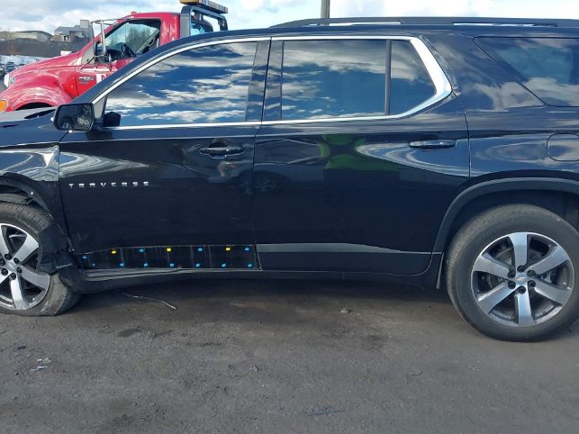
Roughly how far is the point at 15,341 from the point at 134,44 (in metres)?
6.43

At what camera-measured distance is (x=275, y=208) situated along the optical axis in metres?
3.71

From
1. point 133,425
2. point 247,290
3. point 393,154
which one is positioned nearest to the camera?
point 133,425

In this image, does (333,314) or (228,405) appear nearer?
(228,405)

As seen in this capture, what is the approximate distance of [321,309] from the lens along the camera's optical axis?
4.30 meters

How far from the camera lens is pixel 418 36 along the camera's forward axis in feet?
12.2

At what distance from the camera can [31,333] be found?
3.92 metres

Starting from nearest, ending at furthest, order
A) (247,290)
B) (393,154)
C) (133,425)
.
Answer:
(133,425)
(393,154)
(247,290)

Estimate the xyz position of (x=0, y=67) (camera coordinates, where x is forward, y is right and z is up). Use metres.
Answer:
(52.98, -25.69, 13.25)

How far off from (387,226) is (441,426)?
1.22 m

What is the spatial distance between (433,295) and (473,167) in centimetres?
135

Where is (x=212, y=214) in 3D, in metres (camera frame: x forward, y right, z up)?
(3.75, -0.48, 0.02)

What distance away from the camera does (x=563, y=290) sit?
3654 millimetres

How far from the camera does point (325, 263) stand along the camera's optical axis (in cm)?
381

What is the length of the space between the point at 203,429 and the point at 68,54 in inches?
312

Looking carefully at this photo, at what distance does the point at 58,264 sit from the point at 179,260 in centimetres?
80

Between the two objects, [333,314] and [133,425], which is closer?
[133,425]

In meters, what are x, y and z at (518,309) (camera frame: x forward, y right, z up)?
(3.69, 1.40, -0.56)

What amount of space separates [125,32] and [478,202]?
7158 millimetres

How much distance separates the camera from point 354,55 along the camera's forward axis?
3738 millimetres

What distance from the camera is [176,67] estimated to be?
3.86 m

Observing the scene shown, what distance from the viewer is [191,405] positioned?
3118mm

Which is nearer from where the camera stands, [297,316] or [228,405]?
[228,405]
